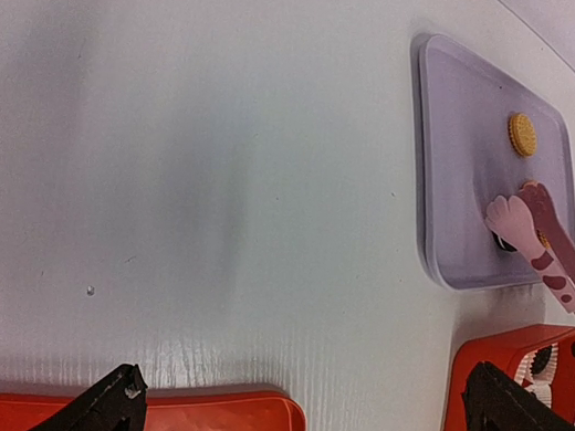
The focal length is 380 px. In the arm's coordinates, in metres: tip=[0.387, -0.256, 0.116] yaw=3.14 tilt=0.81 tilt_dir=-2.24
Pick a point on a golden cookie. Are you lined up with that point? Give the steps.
Golden cookie: at (521, 132)
Going straight down, the gripper lands at: (193, 328)
Error right in the image ≈ 0.319 m
Error up in the image ≈ 0.163 m
Image right, in the arm's axes = (cos(yaw), sin(yaw)) = (cos(3.14), sin(3.14)) = (-1.000, 0.002)
Image up, in the arm's axes = (-sin(yaw), cos(yaw)) = (-0.002, -1.000)
Move = error right × image right + error up × image up = 0.319 × (-1.000, 0.002) + 0.163 × (-0.002, -1.000) = (-0.319, -0.162) m
New position = tip + move = (0.387, -0.256) + (-0.319, -0.162) = (0.068, -0.418) m
Distance to move = √((-0.319)² + (-0.162)²) = 0.358 m
Lined up (within 0.02 m)? 0.358 ≥ 0.02, so no
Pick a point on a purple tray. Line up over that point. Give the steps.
Purple tray: at (469, 98)
Going straight down, the gripper lands at: (193, 328)
Error right in the image ≈ 0.239 m
Error up in the image ≈ 0.180 m
Image right, in the arm's axes = (cos(yaw), sin(yaw)) = (cos(3.14), sin(3.14)) = (-1.000, 0.002)
Image up, in the arm's axes = (-sin(yaw), cos(yaw)) = (-0.002, -1.000)
Move = error right × image right + error up × image up = 0.239 × (-1.000, 0.002) + 0.180 × (-0.002, -1.000) = (-0.239, -0.180) m
New position = tip + move = (0.387, -0.256) + (-0.239, -0.180) = (0.148, -0.436) m
Distance to move = √((-0.239)² + (-0.180)²) = 0.299 m
Lined up to begin with (within 0.02 m)? 0.299 ≥ 0.02, so no
